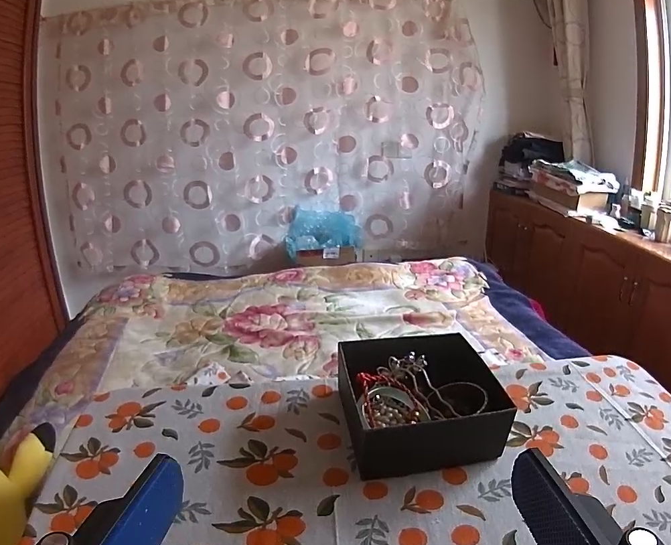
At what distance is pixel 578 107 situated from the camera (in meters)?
1.805

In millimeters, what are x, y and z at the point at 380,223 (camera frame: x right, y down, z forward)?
(241, -272, 2244)

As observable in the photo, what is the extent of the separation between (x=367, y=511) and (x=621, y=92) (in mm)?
2266

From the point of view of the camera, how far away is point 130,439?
0.332 m

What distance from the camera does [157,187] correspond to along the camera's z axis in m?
1.966

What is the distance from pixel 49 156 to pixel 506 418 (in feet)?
7.720

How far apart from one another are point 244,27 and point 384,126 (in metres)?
0.905

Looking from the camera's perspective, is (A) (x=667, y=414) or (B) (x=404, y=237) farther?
(B) (x=404, y=237)

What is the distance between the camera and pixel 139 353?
38.64 inches

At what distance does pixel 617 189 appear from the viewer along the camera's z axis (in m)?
1.613

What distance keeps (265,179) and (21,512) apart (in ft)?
6.126

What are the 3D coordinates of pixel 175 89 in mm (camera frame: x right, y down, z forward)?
(-793, -948, 1824)

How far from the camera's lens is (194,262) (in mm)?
2130

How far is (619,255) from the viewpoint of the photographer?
1.344 meters

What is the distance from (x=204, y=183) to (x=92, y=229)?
0.674 meters

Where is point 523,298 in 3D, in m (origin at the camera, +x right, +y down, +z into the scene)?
(0.655, 0.076, 1.336)

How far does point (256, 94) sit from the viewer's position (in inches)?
75.65

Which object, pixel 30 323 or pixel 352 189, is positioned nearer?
pixel 30 323

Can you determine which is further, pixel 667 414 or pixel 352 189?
pixel 352 189

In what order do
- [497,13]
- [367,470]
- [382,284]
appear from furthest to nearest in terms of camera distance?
1. [497,13]
2. [382,284]
3. [367,470]

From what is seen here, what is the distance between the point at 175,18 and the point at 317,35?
0.735m

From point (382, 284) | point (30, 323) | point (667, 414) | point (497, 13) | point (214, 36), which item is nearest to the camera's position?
point (667, 414)

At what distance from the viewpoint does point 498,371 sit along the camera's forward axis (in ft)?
1.413
